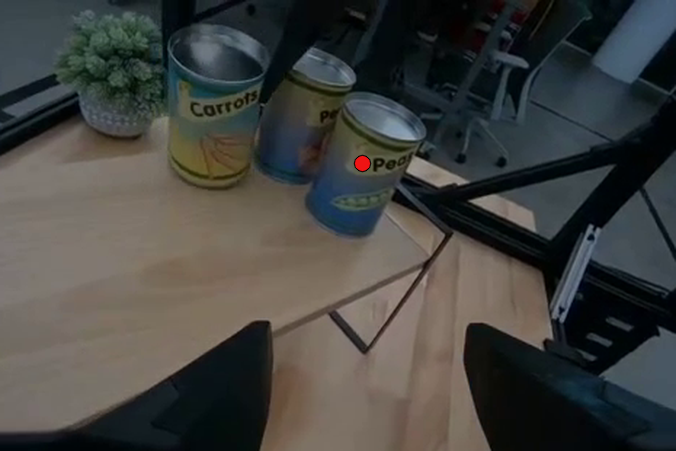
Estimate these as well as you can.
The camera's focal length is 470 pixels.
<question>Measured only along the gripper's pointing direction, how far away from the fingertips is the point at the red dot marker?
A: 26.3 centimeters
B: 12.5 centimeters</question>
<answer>A</answer>
